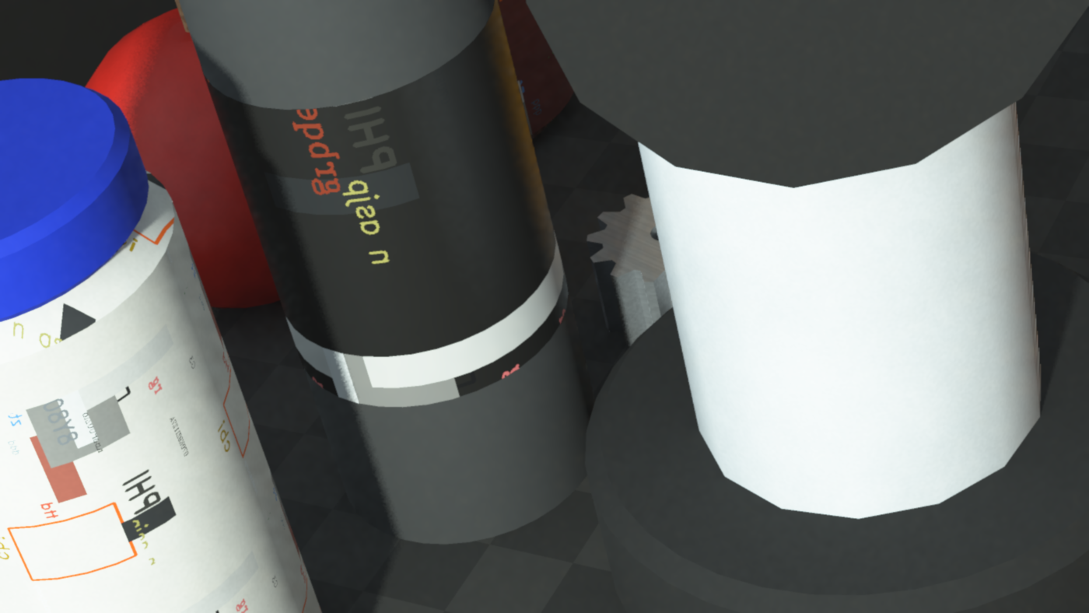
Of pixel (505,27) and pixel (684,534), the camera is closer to pixel (684,534).
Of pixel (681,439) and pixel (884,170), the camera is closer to pixel (884,170).
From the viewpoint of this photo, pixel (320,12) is 43.5 cm away.
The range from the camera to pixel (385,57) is 44.3 cm.
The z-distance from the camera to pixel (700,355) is 44.6 cm.
